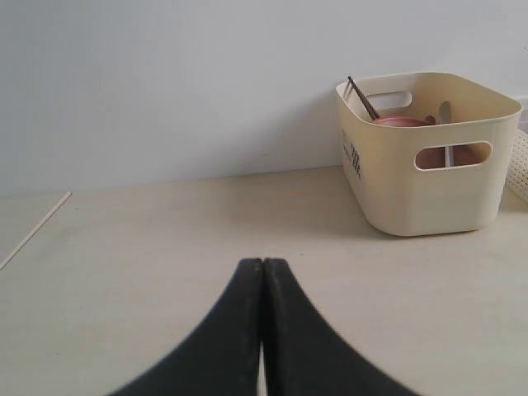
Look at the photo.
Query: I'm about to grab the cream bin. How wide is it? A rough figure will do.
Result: 21cm
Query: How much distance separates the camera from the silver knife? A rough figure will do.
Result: 58cm
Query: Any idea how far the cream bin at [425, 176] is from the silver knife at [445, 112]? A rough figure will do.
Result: 20cm
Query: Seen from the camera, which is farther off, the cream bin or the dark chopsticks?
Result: the dark chopsticks
